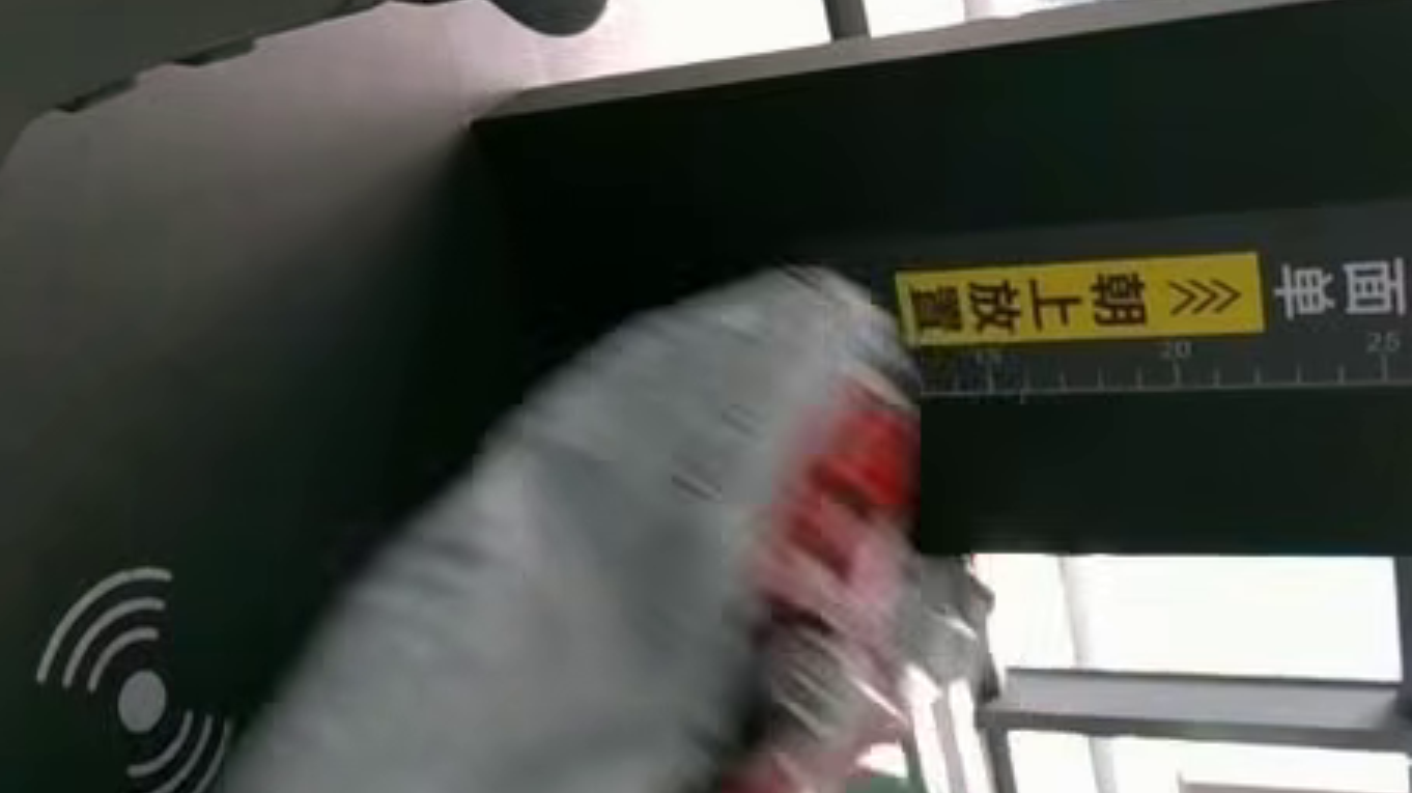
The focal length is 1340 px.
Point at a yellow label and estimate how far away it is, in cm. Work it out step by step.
Pixel: (1161, 293)
Endpoints: (901, 310), (1264, 292)
Size in pixels = sqrt((1264 - 901)^2 + (310 - 292)^2) = 363 px
Actual size: about 9.1 cm
Distance from the camera = focal length * actual size / size in pixels = 1340 * 9.1 / 363 = 33.6 cm
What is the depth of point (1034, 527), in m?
0.364
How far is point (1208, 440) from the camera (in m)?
0.337
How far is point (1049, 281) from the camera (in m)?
0.339
